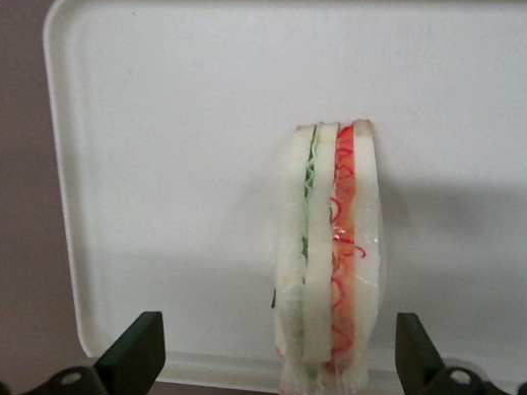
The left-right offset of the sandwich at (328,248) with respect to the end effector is 2 centimetres right.
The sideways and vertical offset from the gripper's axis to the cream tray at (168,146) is 8 centimetres left and 7 centimetres up.
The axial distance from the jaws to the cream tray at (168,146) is 10 centimetres.
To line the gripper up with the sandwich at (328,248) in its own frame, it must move 2 centimetres up.
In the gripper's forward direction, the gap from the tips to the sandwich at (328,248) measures 3 centimetres.
